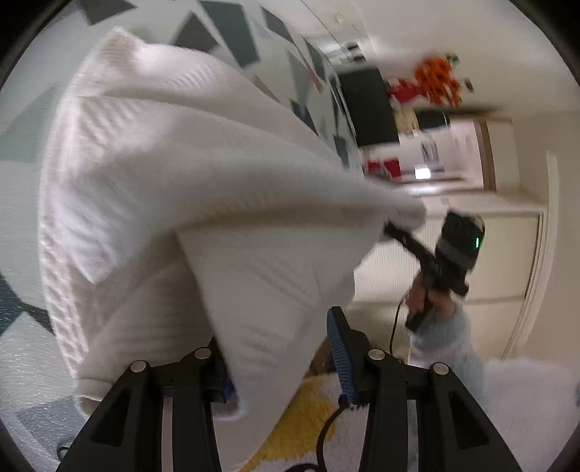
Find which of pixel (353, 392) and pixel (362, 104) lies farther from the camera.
I'd go with pixel (362, 104).
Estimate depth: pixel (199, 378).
It's 0.061 m away.
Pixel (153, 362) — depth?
Pixel (153, 362) sits about 0.091 m away.
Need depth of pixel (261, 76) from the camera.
About 0.213 m from the camera.
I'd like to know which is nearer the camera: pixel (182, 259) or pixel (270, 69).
Pixel (182, 259) sits closer.
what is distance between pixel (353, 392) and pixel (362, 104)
roughly 0.760 m
